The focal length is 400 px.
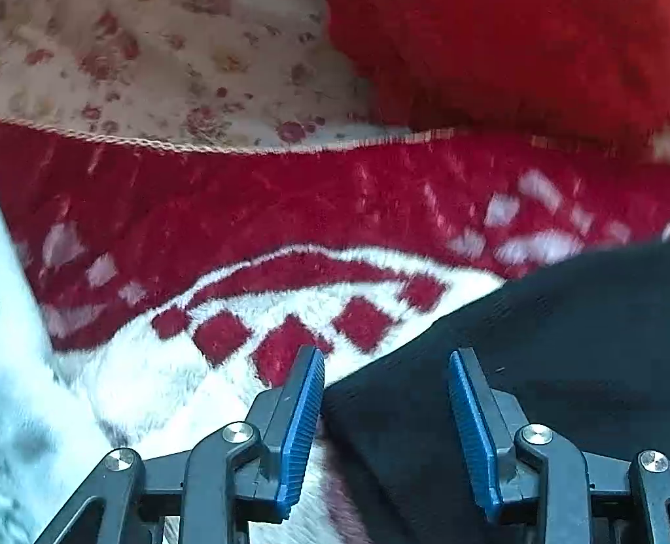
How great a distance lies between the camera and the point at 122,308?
0.178 metres

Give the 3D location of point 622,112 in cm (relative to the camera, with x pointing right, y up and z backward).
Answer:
(23.5, 13.4, -25.2)

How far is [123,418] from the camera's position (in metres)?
0.137

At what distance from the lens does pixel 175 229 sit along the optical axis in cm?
20.4

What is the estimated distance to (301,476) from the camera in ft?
0.271

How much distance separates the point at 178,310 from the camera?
0.173 metres

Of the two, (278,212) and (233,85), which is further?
(233,85)

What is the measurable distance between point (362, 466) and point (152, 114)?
0.307 meters

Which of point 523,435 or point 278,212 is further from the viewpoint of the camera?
point 278,212

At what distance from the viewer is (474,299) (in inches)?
6.22

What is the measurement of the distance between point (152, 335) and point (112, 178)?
109mm

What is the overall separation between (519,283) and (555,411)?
0.172ft

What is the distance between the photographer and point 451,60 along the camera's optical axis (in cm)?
23.4

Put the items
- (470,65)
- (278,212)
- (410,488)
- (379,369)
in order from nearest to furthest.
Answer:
(410,488), (379,369), (278,212), (470,65)

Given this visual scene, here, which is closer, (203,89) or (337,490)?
(337,490)

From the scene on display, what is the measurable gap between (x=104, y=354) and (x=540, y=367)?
179 mm

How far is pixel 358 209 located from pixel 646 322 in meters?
0.146

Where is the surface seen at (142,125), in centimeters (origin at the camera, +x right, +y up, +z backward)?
(-16.1, 11.7, -28.7)

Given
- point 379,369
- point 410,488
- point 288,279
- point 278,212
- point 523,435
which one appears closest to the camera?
point 523,435

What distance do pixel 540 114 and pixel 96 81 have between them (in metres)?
0.370

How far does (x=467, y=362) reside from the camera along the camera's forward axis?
0.105 meters

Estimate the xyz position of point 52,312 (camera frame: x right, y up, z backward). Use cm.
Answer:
(-14.3, -2.0, -16.5)

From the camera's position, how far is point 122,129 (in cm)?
27.5
